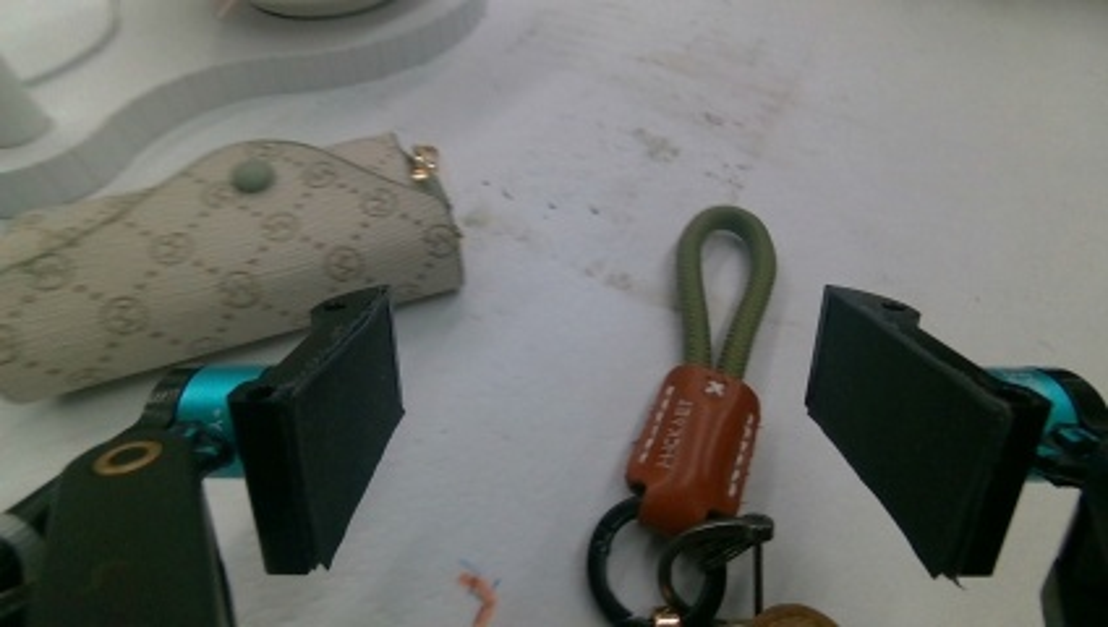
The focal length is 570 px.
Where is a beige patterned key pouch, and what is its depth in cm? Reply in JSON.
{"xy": [160, 275], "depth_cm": 13.1}
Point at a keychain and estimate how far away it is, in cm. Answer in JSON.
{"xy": [693, 448], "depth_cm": 12.3}
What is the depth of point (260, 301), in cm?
13.6
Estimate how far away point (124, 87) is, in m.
0.206
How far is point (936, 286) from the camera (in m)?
0.173
